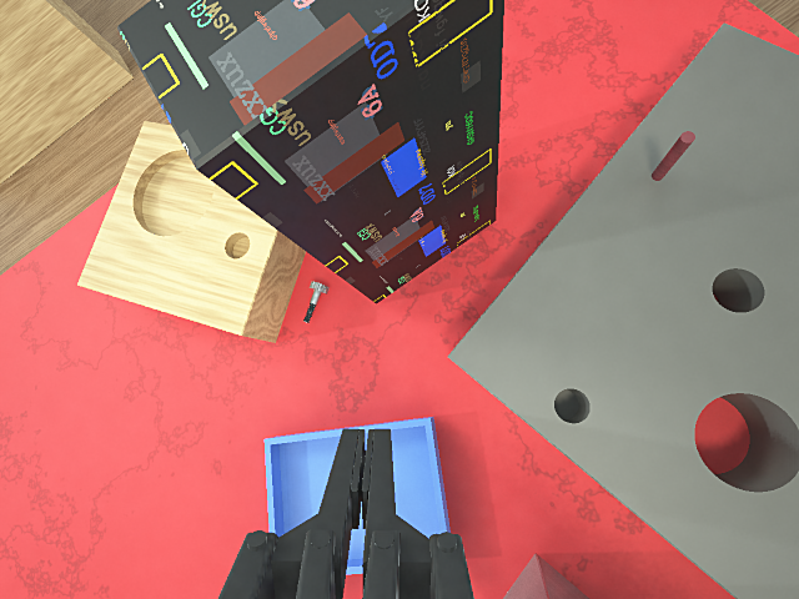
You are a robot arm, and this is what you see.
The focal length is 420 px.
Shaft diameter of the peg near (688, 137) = 0.4 cm
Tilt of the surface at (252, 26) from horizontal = 0°
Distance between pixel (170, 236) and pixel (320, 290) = 7.7 cm
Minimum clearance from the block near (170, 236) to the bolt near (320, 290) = 1.1 cm
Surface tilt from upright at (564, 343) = 90°
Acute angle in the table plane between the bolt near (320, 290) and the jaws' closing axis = 70°
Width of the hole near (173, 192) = 4.7 cm
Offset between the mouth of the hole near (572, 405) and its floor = 2.0 cm
